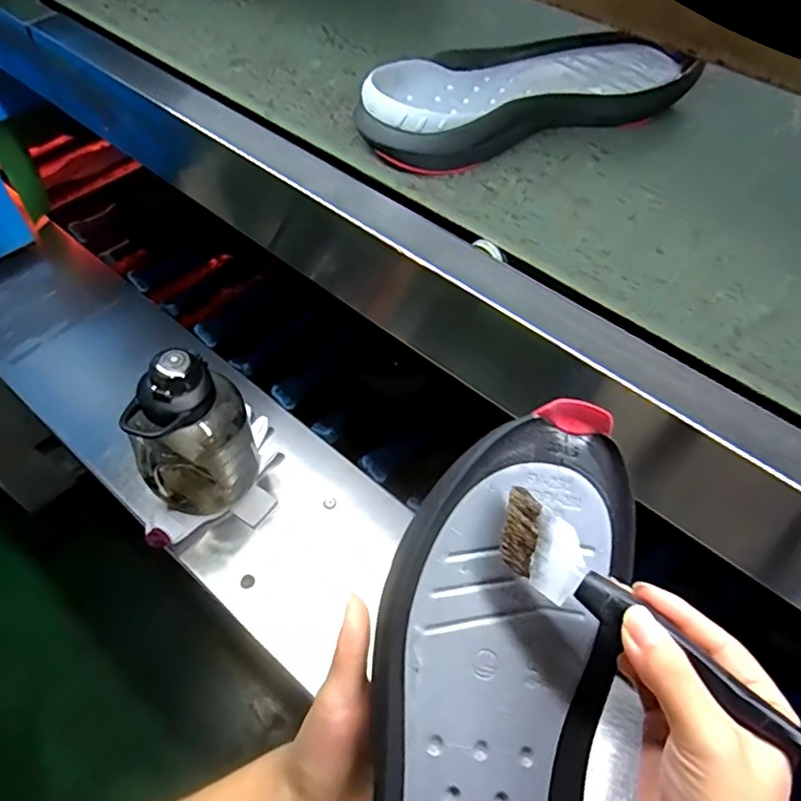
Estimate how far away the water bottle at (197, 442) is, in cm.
67.0
